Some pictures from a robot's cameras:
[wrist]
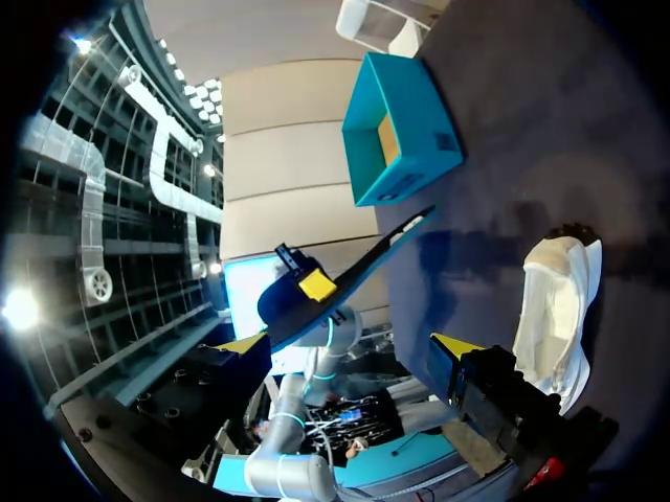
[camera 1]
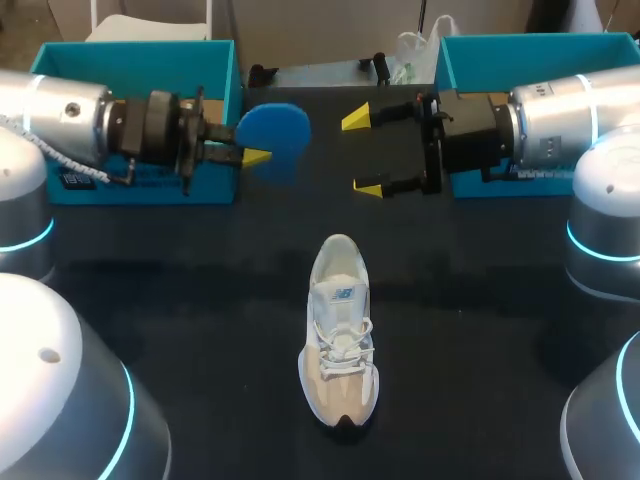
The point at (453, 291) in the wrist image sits 0.47 m from the camera.
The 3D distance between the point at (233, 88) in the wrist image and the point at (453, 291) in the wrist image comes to 2.71 m.
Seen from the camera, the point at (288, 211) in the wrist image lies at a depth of 2.03 m.
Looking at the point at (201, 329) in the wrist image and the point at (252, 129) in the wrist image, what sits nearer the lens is the point at (252, 129) in the wrist image.
